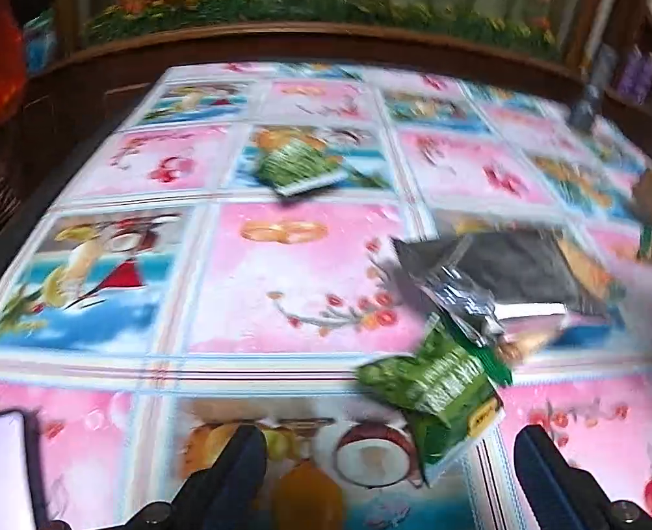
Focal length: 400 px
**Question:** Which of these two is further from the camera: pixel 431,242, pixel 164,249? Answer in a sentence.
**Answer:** Of pixel 431,242 and pixel 164,249, the more remote from the camera is pixel 164,249.

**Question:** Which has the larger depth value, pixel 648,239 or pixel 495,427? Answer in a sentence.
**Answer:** Between pixel 648,239 and pixel 495,427, the one lying at greater depth is pixel 648,239.

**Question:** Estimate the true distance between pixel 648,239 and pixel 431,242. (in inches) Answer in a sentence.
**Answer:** The distance of pixel 648,239 from pixel 431,242 is about 9.7 inches.

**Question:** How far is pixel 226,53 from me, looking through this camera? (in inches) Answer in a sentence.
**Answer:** In this image, the depth of pixel 226,53 is roughly 43.5 inches.

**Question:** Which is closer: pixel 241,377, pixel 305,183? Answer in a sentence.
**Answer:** Of pixel 241,377 and pixel 305,183, nearest the camera position is pixel 241,377.

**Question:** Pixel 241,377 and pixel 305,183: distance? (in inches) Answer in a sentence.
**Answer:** Taking depth into account, pixel 241,377 and pixel 305,183 are 5.6 inches apart.

